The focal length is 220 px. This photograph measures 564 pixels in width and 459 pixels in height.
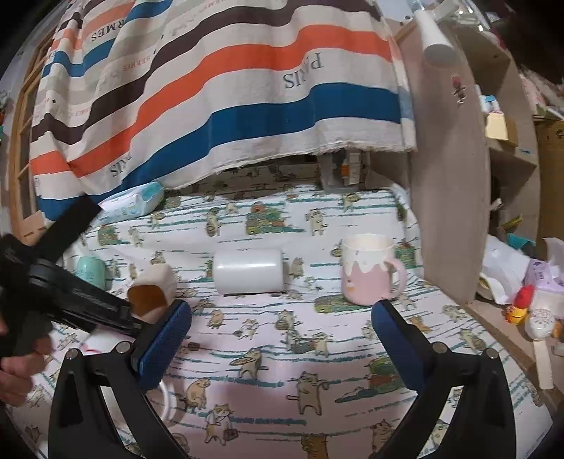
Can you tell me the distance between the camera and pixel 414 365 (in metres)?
0.06

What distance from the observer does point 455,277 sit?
0.27 meters

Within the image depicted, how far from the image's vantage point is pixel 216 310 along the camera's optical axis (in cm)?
31.8

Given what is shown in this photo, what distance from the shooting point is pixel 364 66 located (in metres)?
0.27

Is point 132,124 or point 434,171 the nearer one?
point 434,171

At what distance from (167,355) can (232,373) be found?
0.14 metres

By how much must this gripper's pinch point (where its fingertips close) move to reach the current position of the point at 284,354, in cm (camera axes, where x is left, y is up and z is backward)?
(-0.2, -9.4, -9.0)

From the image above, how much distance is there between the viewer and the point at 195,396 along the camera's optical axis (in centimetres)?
15.9

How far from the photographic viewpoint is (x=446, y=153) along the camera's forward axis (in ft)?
0.84

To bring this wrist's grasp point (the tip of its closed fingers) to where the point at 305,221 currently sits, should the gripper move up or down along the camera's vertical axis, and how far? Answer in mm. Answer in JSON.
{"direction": "up", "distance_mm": 67}

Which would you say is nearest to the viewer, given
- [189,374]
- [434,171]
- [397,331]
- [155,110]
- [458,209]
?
[397,331]

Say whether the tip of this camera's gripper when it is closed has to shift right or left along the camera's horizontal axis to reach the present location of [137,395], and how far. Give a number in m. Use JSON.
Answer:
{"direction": "left", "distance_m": 0.045}

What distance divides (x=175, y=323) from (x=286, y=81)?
1.469 feet

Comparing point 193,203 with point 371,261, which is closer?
point 371,261

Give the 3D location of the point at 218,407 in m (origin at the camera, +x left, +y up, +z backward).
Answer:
(0.059, -0.158, -0.150)

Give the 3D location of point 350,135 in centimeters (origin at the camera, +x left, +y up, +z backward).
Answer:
(-10.9, 16.3, -30.6)

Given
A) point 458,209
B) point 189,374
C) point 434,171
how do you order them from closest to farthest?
1. point 189,374
2. point 458,209
3. point 434,171

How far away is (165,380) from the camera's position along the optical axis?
176 millimetres

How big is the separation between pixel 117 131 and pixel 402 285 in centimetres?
71.0

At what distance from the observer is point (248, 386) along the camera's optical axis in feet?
0.58

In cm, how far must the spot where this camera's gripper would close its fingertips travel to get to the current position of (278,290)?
22.5

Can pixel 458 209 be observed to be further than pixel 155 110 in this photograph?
No

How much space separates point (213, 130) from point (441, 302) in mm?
485

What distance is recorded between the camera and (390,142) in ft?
1.05

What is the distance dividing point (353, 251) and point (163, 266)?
0.32 meters

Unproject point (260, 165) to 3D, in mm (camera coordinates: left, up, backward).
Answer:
(56, 187, -535)

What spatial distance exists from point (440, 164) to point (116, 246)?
2.293 ft
